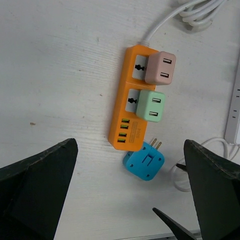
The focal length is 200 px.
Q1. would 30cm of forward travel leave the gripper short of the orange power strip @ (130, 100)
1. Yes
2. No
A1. 2

